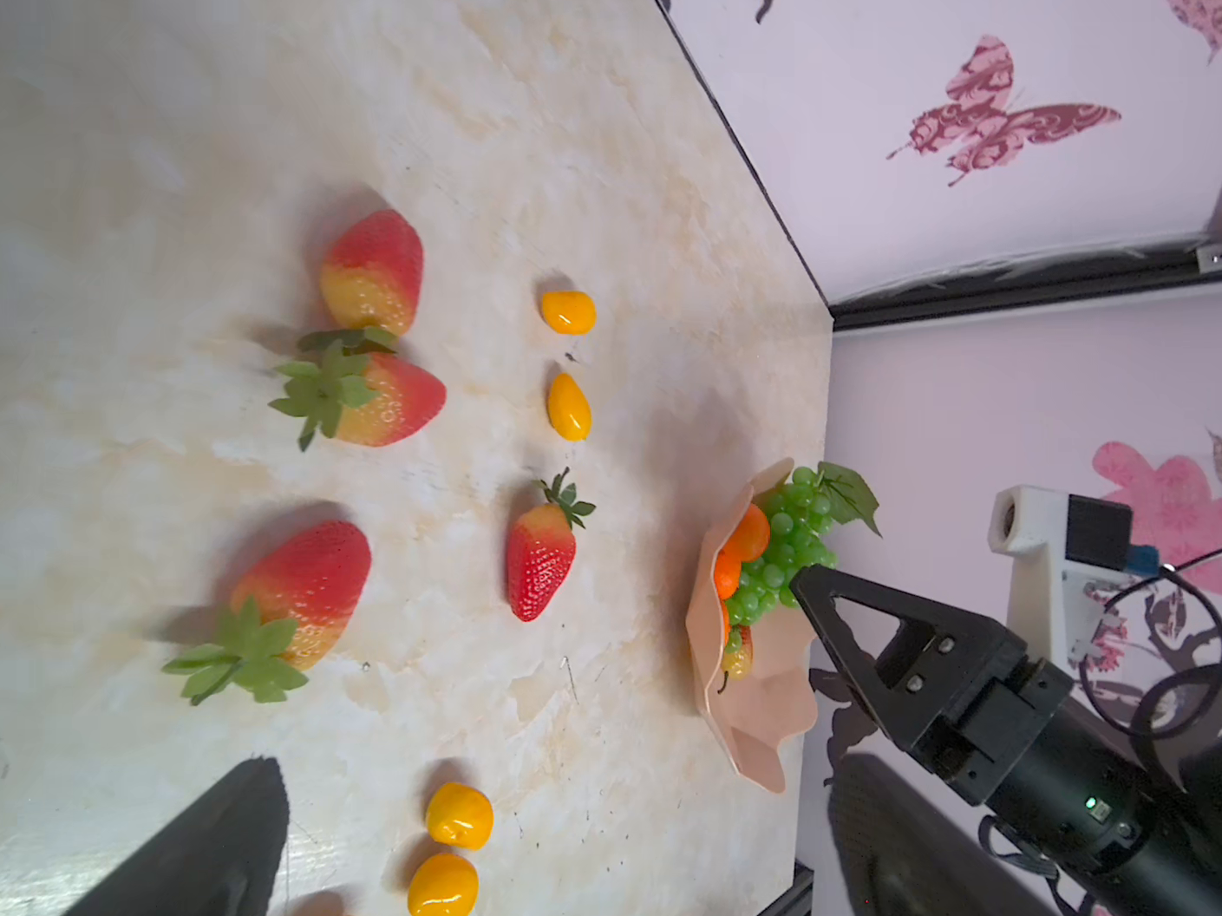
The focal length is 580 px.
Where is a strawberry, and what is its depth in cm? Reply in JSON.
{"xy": [541, 535], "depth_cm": 30.6}
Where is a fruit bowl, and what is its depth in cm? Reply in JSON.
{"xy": [761, 709], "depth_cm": 52.8}
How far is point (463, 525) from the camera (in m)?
0.298
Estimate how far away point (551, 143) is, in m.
0.352
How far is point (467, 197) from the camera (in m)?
0.300
